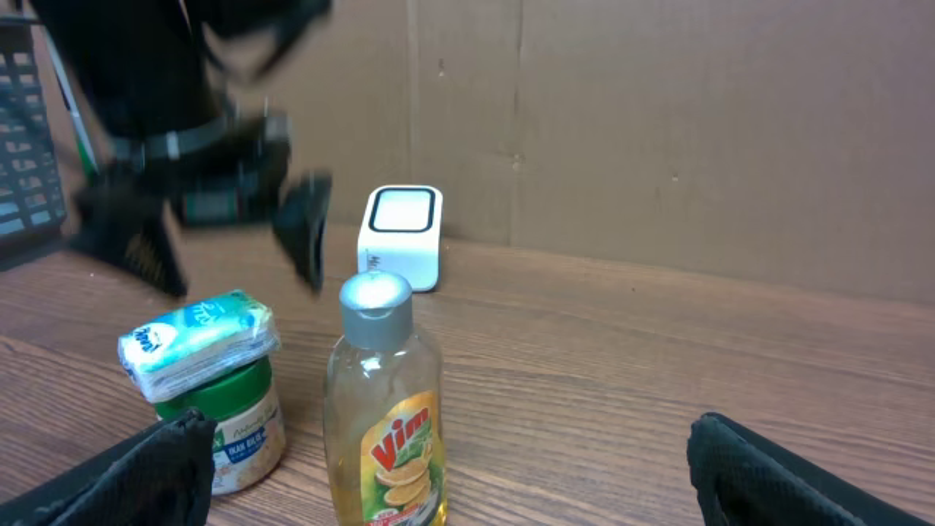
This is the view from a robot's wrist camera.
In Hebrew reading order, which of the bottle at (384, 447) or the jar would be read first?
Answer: The bottle.
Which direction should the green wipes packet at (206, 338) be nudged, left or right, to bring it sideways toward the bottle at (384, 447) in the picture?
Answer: Right.
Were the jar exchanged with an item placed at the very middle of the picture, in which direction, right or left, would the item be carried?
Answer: Left.
